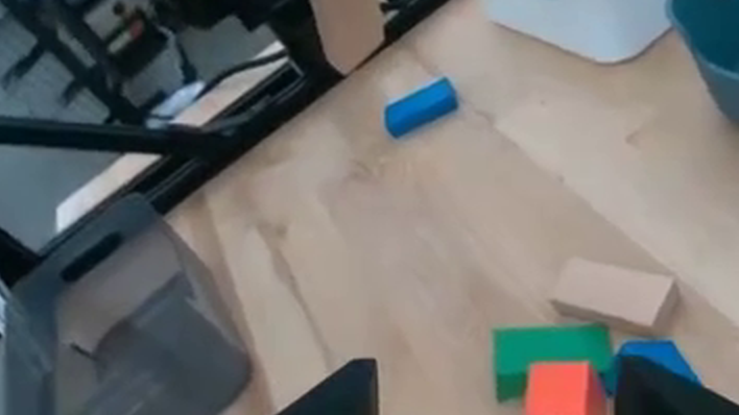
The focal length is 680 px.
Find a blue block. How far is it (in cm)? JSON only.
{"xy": [433, 101], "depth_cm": 53.1}
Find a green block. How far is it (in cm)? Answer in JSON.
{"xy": [554, 340], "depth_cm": 34.9}
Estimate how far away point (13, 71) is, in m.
2.40
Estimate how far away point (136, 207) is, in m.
0.54
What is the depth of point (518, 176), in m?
0.46
